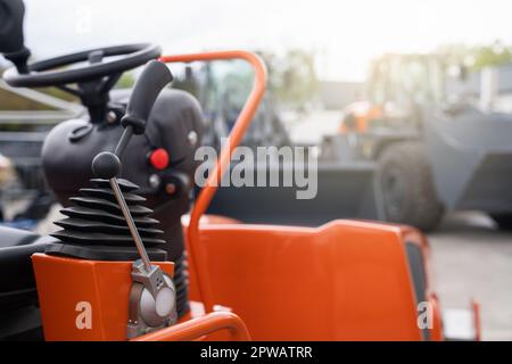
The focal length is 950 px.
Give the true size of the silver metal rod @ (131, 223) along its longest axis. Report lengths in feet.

0.6ft.

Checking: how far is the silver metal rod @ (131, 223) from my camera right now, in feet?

5.9ft.

